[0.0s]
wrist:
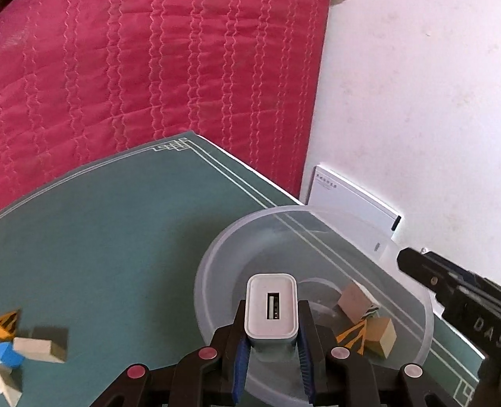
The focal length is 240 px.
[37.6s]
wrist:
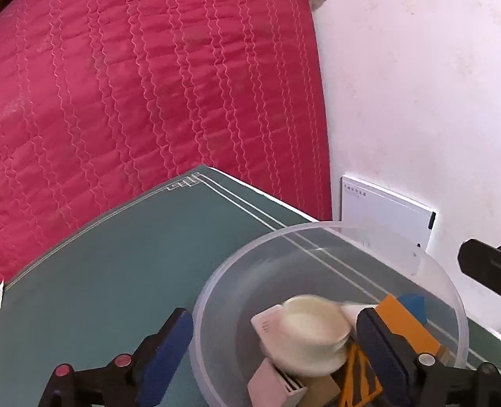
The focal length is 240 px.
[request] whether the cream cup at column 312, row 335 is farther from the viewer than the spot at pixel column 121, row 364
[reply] yep
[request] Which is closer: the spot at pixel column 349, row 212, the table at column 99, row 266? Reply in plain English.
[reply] Of the spot at pixel column 349, row 212 and the table at column 99, row 266, the camera is closer to the table at column 99, row 266.
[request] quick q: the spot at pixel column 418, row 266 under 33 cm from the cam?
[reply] yep
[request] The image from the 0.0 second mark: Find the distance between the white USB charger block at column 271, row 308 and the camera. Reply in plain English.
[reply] The range from the camera to the white USB charger block at column 271, row 308 is 9.1 cm.
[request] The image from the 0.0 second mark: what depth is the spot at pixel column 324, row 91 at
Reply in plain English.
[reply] The spot at pixel column 324, row 91 is at a depth of 81.9 cm.
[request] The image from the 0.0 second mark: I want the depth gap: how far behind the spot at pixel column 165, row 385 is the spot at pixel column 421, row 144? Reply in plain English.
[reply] Depth-wise, the spot at pixel column 421, row 144 exceeds the spot at pixel column 165, row 385 by 53.4 cm.
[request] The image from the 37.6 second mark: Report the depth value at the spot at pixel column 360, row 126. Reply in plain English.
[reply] From where the picture was taken, the spot at pixel column 360, row 126 is about 75.3 cm away.
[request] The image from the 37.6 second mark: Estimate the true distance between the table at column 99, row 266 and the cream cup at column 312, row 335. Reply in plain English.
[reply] The estimated distance from the cream cup at column 312, row 335 to the table at column 99, row 266 is 34.6 cm.
